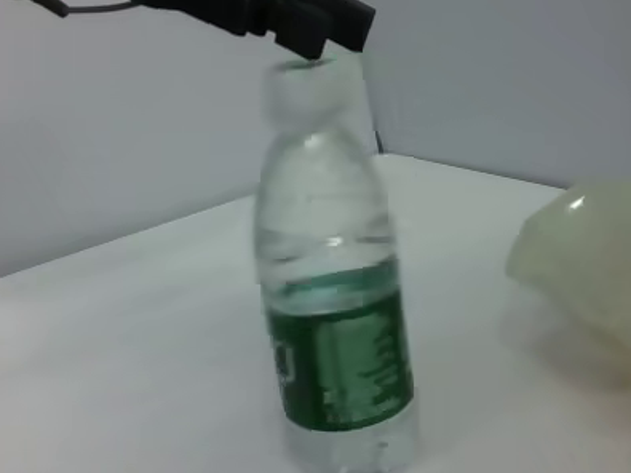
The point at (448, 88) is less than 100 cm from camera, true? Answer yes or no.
Yes.
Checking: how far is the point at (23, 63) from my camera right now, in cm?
Approximately 82.0 cm.
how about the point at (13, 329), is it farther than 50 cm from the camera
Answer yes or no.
Yes.
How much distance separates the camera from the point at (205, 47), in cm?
Approximately 88.2 cm.
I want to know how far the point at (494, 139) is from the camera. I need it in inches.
Approximately 31.7 in.
